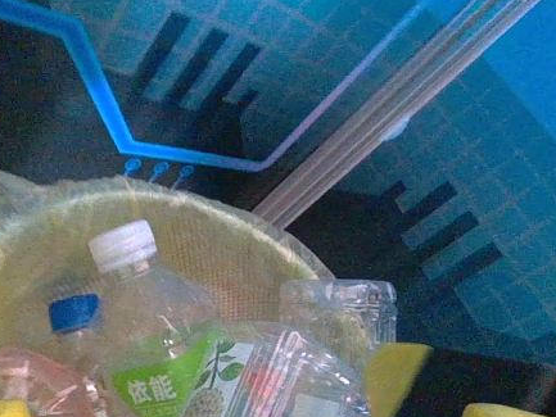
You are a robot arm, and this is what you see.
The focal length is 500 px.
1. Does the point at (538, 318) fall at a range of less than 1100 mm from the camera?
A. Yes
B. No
A
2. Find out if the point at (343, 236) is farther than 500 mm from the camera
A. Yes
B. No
A
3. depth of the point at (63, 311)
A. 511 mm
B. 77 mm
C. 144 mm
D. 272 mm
D
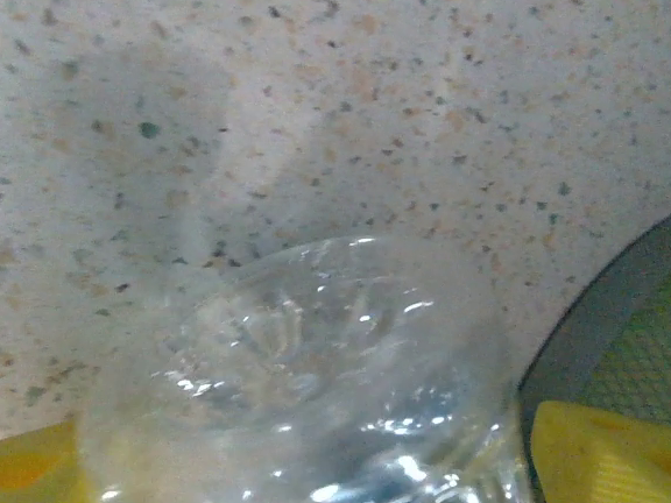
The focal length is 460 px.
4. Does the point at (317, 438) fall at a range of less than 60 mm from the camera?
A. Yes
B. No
B
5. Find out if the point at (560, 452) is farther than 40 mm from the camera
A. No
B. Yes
B
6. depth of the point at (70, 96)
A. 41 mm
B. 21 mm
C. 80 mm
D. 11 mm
C
